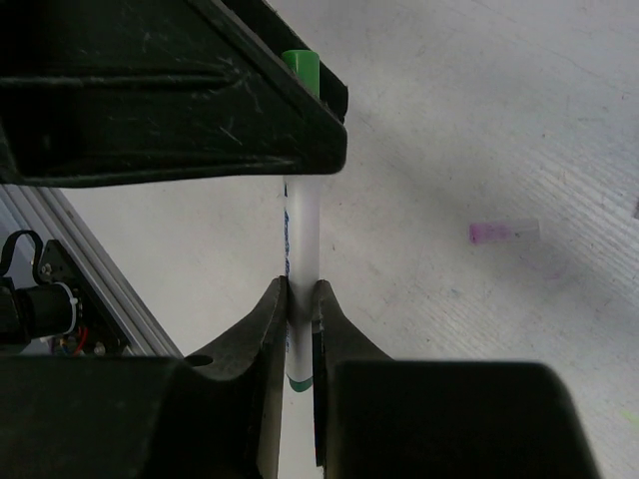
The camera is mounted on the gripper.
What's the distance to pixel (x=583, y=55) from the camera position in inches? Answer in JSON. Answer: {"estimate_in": 8.6}
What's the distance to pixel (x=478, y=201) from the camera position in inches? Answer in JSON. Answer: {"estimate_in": 9.8}
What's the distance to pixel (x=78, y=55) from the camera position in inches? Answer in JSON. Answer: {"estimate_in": 3.6}
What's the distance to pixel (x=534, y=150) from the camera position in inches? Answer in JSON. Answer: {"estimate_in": 9.2}
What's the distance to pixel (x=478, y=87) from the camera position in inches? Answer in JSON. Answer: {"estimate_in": 9.7}
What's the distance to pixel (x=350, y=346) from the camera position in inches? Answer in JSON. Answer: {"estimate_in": 3.4}
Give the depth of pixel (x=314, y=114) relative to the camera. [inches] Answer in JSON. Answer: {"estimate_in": 3.9}
